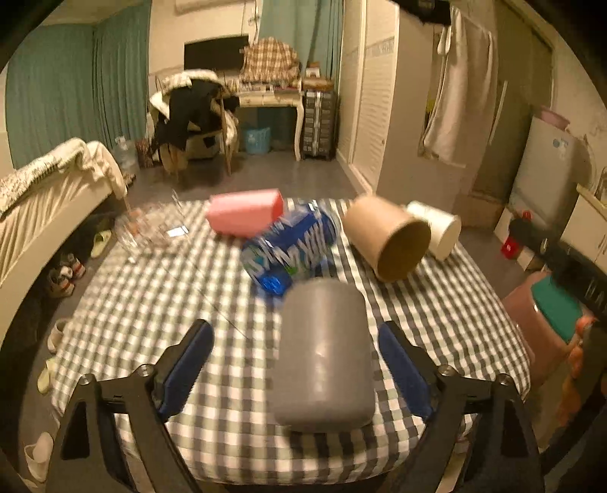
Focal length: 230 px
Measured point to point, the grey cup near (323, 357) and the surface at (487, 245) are 71.6 inches apart.
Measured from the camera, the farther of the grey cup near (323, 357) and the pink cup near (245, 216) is the pink cup.
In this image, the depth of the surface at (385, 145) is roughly 41.5 inches.
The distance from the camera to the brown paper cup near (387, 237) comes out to 8.8 inches.
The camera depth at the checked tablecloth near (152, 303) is 8.7 inches.
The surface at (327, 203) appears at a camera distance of 15.9 inches.
